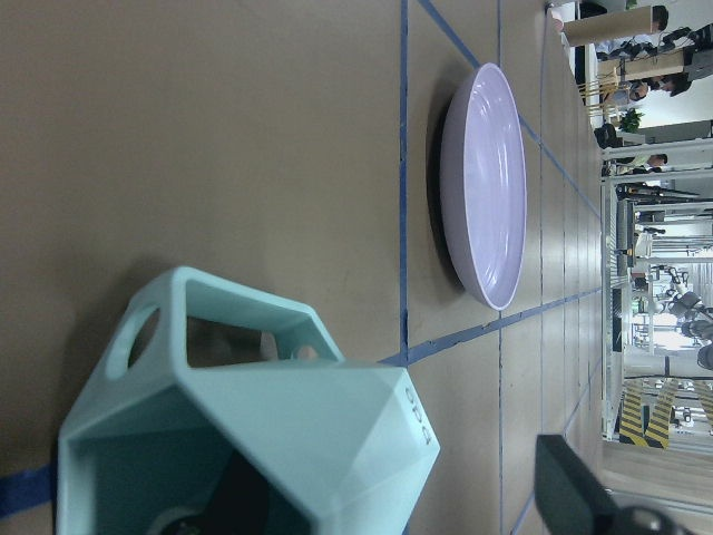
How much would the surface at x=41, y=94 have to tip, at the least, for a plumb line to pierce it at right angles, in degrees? roughly 0 deg
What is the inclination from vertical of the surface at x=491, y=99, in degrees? roughly 54 deg
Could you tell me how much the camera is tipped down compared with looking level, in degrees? roughly 29 deg
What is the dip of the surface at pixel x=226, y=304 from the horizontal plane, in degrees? roughly 65 deg
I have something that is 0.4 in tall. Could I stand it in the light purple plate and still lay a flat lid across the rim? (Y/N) Y
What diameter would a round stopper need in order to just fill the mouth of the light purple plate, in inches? roughly 7.7 in
